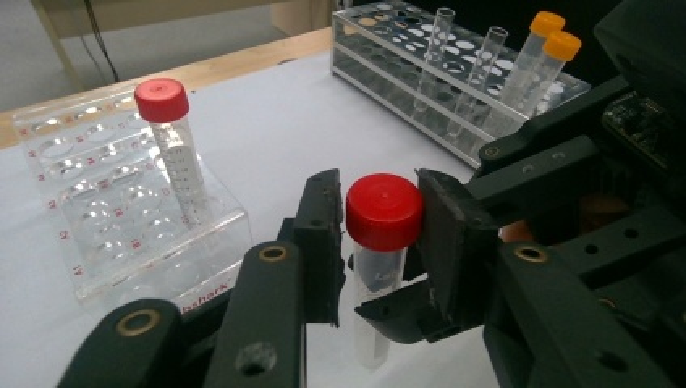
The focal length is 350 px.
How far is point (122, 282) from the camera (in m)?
0.152
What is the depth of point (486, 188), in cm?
12.2
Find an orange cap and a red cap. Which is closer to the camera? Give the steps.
Orange cap: at (563, 44), depth ≈ 23.0 cm
Red cap: at (384, 206), depth ≈ 9.5 cm
Depths: 9.5 < 23.0
Closer: red cap
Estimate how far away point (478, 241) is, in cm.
7.3
